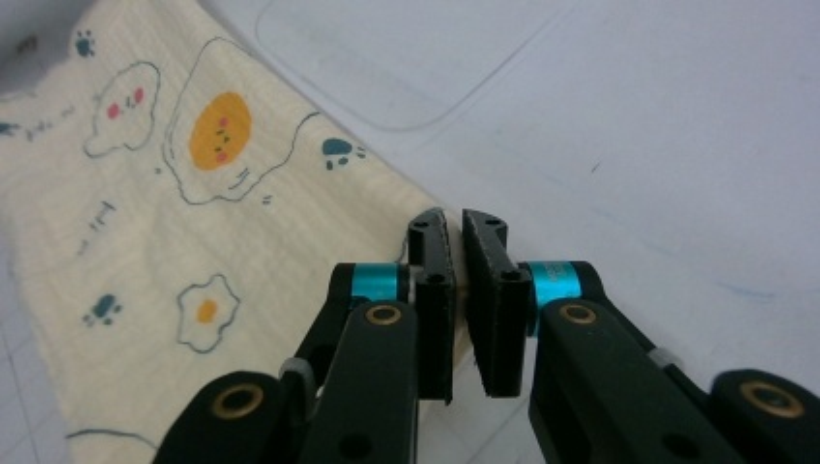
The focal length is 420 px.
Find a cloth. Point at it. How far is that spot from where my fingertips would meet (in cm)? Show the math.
Where the fingertips would meet: pixel (442, 256), depth ~ 11.2 cm
Cloth: pixel (194, 196), depth ~ 18.9 cm
Ahead = object depth - fingertip depth = 18.9 - 11.2 = 7.7 cm
Right of the fingertips ~ -10.6 cm
Down from the fingertips ~ -2.2 cm
Distance = sqrt(ahead**2 + right**2 + down**2) = sqrt(7.7**2 + (-10.6)**2 + (-2.2)**2) = 13.3 cm
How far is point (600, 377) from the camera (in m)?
0.055
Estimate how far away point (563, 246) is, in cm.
13.7
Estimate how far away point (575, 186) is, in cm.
14.5
